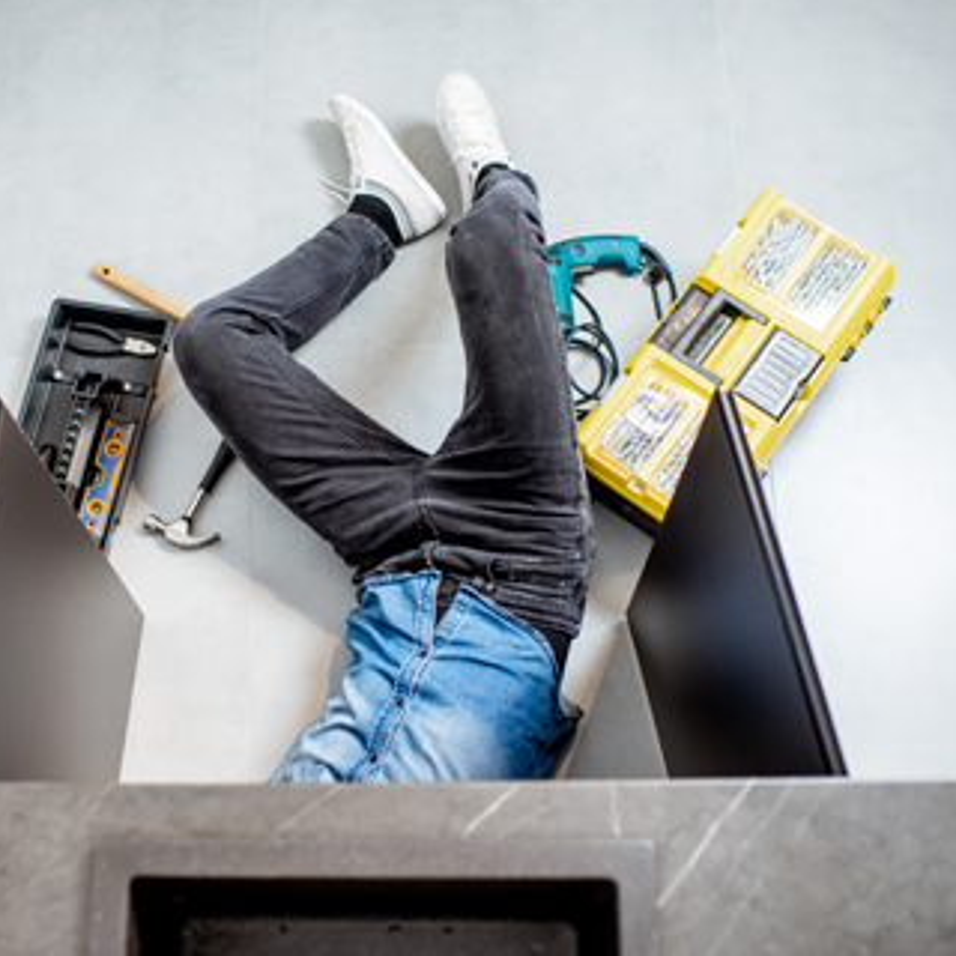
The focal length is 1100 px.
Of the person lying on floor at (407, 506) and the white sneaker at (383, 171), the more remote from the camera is the white sneaker.
